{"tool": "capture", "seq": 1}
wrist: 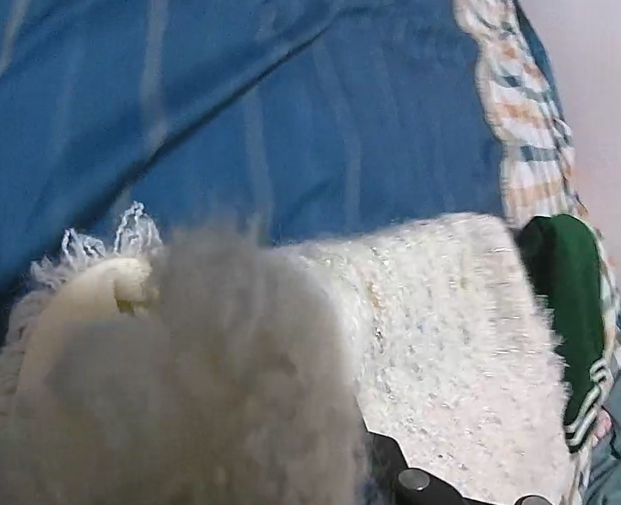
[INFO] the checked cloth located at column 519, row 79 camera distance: 673 millimeters
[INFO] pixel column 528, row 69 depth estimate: 771 millimeters
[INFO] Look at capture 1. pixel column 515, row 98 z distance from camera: 612 millimeters
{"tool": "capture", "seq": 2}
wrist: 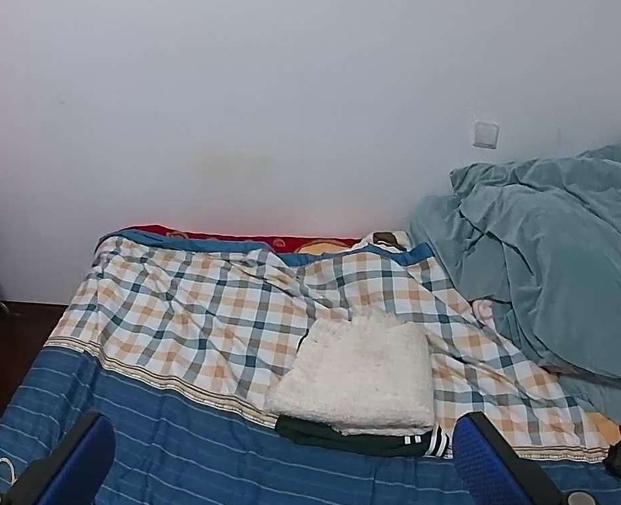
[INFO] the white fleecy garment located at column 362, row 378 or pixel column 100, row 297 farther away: pixel column 100, row 297
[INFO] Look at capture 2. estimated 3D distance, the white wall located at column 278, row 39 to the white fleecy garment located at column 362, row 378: 903 millimeters
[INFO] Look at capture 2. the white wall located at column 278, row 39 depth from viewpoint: 1046 millimeters
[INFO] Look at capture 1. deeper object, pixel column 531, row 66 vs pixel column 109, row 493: pixel column 531, row 66
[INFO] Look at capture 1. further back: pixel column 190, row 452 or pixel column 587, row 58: pixel column 587, row 58
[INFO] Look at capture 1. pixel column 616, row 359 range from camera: 659 millimeters
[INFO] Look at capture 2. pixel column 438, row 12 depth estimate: 965 millimeters
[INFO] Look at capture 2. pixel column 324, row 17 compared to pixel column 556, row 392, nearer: pixel column 556, row 392
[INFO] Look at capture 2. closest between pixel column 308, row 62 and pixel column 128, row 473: pixel column 128, row 473
